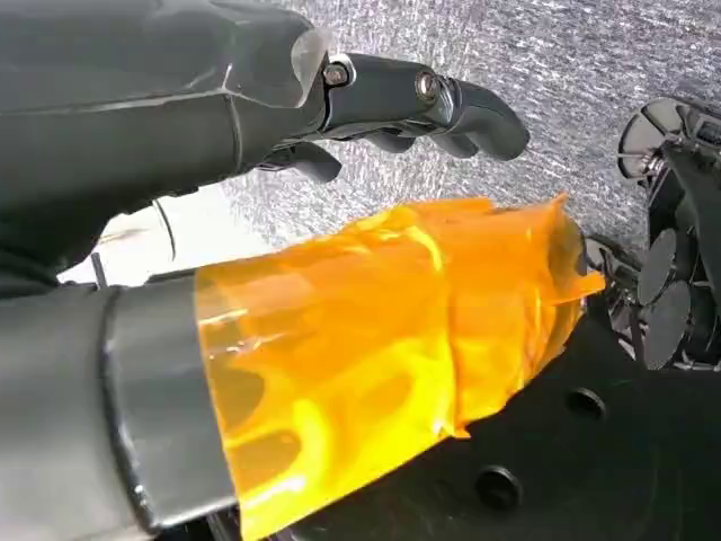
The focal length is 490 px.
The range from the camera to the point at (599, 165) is 461 mm.
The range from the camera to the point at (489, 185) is 558 mm.
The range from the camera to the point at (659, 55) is 393 mm.
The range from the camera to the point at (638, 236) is 460 mm.
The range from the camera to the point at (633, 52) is 405 mm.
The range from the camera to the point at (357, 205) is 734 mm.
